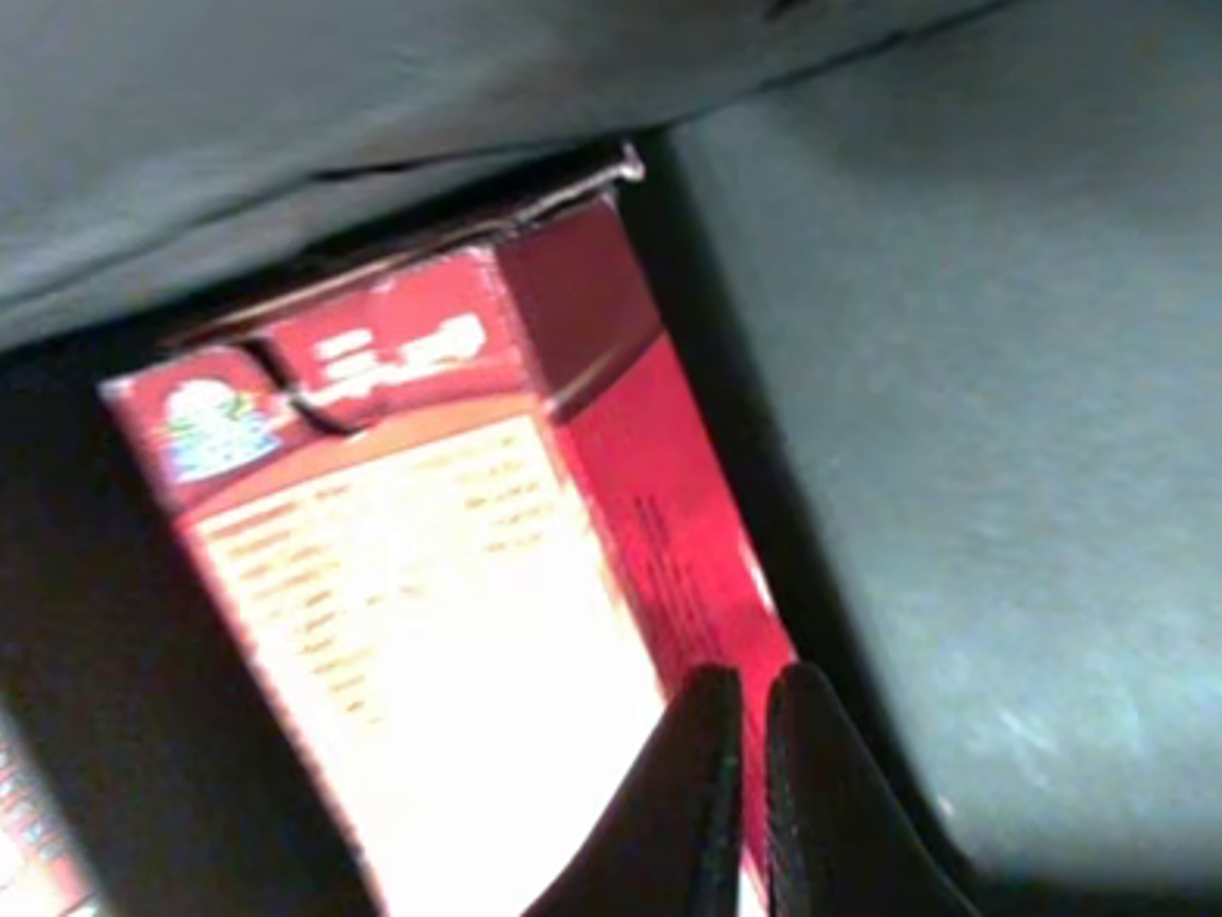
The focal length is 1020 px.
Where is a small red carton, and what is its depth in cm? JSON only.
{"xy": [431, 463], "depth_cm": 12.6}
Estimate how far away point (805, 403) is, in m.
0.157
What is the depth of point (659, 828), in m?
0.064
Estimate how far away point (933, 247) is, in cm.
14.3
